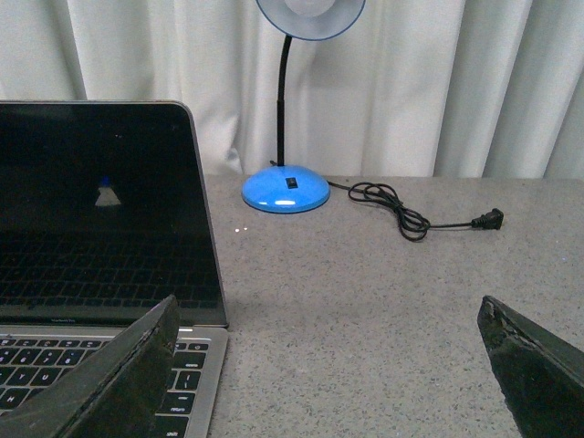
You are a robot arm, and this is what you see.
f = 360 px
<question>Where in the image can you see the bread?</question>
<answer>not in view</answer>
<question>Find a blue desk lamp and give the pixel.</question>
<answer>(287, 187)</answer>
